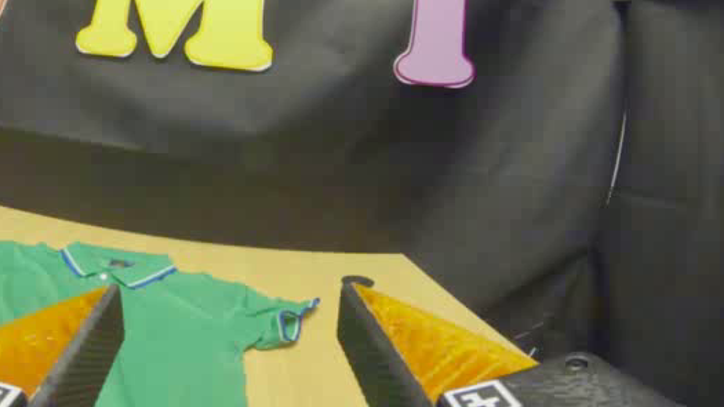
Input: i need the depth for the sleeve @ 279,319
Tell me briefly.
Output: The sleeve @ 279,319 has a depth from the camera of 50.3 cm.
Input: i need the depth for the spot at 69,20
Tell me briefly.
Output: The spot at 69,20 has a depth from the camera of 56.6 cm.
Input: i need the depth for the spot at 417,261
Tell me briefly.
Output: The spot at 417,261 has a depth from the camera of 87.1 cm.
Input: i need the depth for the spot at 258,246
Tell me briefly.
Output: The spot at 258,246 has a depth from the camera of 80.4 cm.
